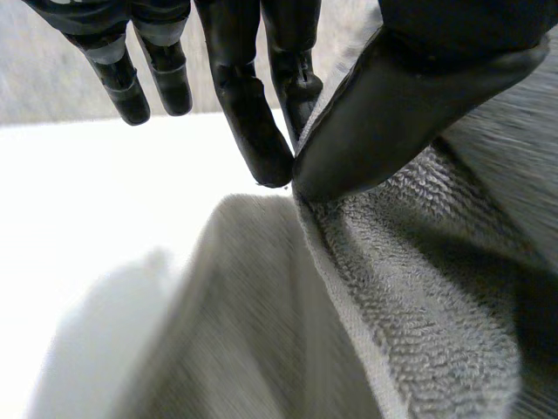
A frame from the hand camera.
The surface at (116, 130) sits 520 mm from the camera.
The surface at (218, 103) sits 666 mm from the camera.
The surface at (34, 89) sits 536 mm from the camera.
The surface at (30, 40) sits 511 mm from the camera.
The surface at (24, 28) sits 502 mm from the camera.
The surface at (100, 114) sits 590 mm from the camera.
